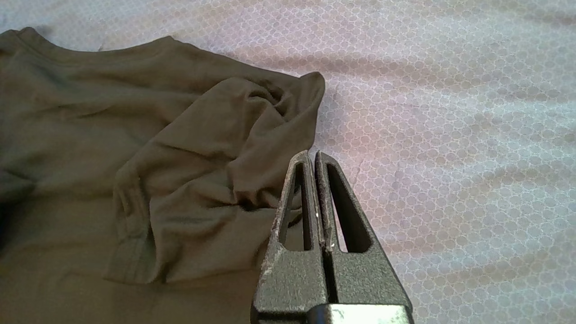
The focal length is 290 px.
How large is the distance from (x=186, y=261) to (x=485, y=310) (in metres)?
0.215

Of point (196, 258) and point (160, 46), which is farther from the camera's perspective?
point (160, 46)

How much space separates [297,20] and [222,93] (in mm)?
103

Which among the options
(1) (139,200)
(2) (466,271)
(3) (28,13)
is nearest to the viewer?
(2) (466,271)

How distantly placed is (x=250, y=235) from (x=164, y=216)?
0.279ft

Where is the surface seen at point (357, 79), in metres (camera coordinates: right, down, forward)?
(0.059, -0.073, 0.248)

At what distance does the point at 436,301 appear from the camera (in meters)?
0.195

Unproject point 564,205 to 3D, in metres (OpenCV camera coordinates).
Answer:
(0.188, 0.028, 0.194)

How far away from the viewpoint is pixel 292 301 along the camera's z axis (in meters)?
0.069

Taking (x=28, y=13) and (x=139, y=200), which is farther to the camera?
(x=28, y=13)

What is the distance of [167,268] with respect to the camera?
227 mm

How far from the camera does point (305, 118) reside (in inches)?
8.58

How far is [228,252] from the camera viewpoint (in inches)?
8.41

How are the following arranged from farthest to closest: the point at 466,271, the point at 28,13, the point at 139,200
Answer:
the point at 28,13
the point at 139,200
the point at 466,271

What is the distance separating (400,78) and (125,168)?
0.827ft

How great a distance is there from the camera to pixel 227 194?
0.740ft

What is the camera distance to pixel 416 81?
23.4cm

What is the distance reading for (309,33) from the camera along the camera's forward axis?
26.9 cm

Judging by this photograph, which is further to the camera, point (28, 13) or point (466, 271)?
point (28, 13)

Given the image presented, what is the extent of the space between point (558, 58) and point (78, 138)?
1.392 feet

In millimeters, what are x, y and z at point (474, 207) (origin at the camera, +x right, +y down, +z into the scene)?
(133, 31, 206)

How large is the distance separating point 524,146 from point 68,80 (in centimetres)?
43.0

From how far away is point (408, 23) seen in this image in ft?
0.809
